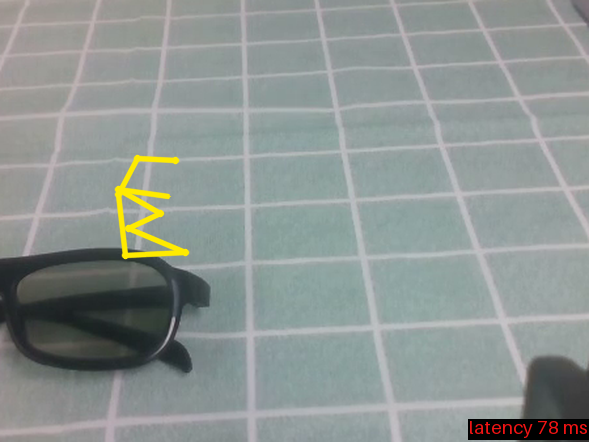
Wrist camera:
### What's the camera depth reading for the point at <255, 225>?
about 0.372 metres

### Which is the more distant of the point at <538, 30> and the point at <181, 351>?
the point at <538, 30>

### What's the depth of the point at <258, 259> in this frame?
about 0.353 metres

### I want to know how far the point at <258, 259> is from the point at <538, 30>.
about 0.273 metres

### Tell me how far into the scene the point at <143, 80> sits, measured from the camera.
about 0.484 metres

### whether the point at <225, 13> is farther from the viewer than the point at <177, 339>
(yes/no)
yes

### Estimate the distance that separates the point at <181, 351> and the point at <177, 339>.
about 0.008 metres

